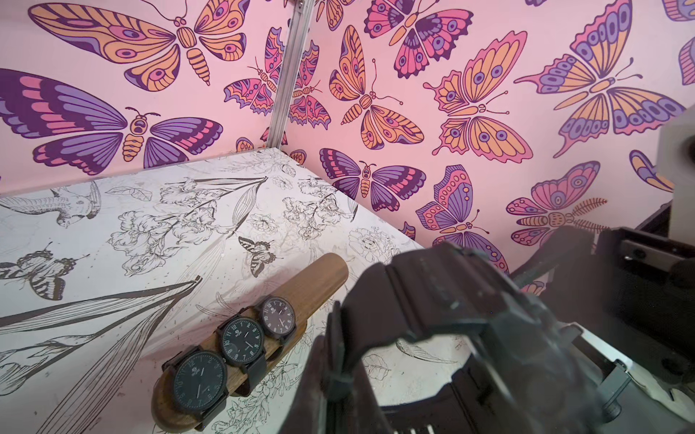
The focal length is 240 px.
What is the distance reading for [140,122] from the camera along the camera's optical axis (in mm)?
484

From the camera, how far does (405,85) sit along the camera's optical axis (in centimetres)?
59.9

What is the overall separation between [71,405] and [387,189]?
0.658 meters

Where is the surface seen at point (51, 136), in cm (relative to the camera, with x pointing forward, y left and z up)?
(38.5, 45.0, 11.4)

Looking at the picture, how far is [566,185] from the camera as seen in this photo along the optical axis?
502mm

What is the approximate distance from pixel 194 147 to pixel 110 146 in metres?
0.171

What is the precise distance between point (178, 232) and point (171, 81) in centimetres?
30.2

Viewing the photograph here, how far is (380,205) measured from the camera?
728mm

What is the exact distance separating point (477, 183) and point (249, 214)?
52.9 cm

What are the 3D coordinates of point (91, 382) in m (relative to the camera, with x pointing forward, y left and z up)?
(0.239, 0.240, -0.156)

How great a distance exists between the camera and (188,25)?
47.7 cm

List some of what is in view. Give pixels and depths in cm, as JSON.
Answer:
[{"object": "stand", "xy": [315, 285], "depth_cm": 32.1}]

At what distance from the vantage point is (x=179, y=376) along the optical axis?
19.3cm

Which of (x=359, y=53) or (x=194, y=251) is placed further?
(x=359, y=53)

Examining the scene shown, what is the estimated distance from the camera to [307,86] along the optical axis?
0.735 meters

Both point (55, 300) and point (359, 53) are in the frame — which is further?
point (359, 53)

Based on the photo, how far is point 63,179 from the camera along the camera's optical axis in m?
0.421

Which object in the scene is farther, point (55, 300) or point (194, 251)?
point (194, 251)
